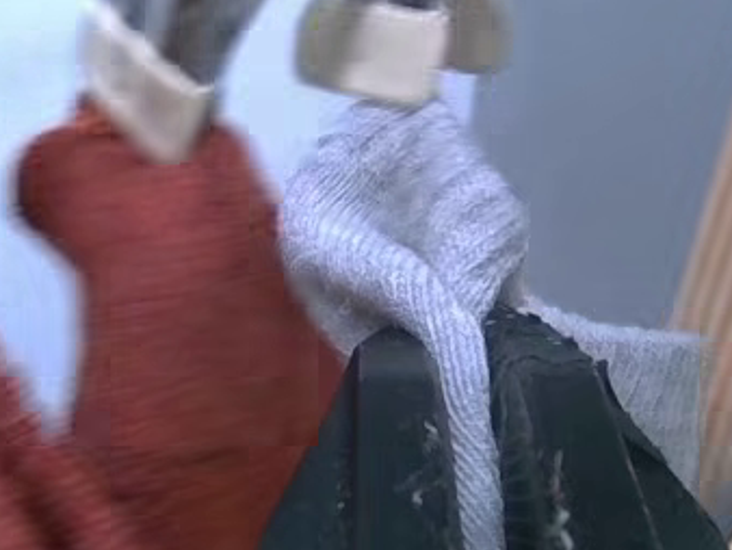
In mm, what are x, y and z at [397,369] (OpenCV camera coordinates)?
(3, 9, 77)

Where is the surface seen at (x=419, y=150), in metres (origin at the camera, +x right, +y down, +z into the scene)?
(0.007, -0.016, 0.109)

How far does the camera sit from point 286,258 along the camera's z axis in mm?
104

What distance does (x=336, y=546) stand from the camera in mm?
64

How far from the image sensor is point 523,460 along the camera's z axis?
0.070 meters

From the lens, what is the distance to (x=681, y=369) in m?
0.110

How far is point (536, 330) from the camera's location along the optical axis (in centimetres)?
8.9

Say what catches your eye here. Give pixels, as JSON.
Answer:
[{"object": "red socks", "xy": [161, 317]}]

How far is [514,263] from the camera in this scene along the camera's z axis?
100mm

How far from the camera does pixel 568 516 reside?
0.209 ft

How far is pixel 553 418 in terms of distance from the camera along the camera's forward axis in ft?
0.236

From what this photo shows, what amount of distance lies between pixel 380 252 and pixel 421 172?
16 mm
